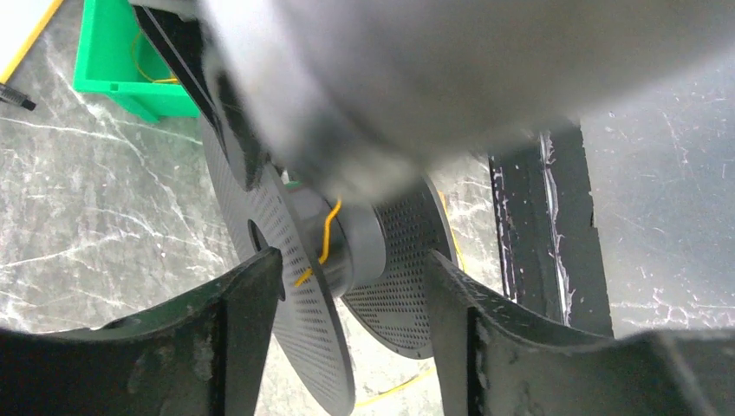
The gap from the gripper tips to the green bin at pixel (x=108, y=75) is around 350mm.
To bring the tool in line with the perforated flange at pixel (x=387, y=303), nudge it right.
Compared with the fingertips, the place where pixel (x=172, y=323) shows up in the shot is lower.
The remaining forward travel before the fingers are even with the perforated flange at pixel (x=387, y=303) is 29mm.
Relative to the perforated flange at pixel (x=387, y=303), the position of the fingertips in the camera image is higher.
